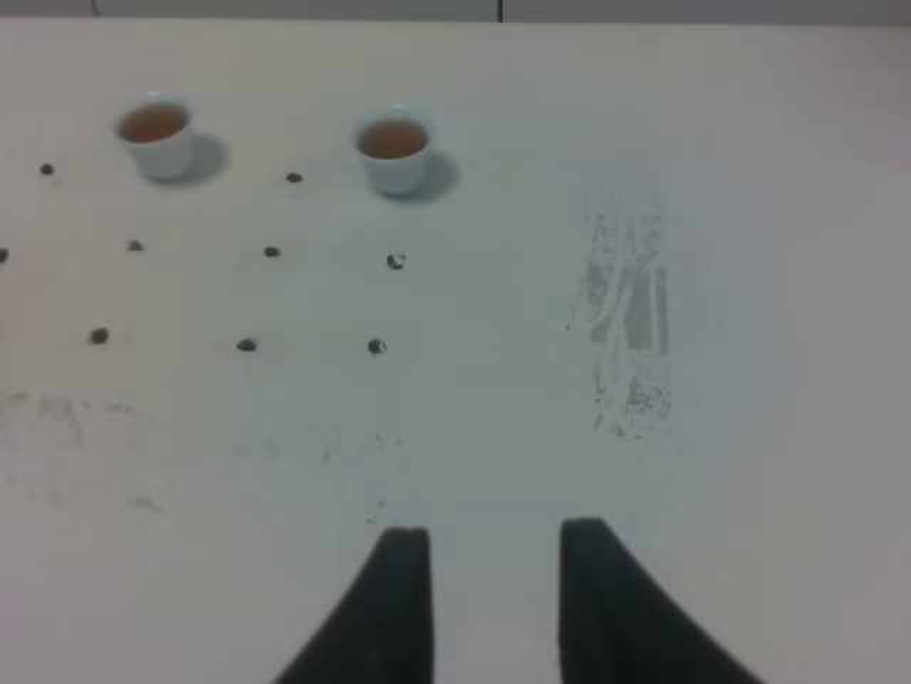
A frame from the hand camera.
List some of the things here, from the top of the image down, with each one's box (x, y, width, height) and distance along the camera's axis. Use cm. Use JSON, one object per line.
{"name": "white cup", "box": [114, 91, 82, 89], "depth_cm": 56.5}
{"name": "white cup", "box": [350, 105, 84, 90], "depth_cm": 54.0}

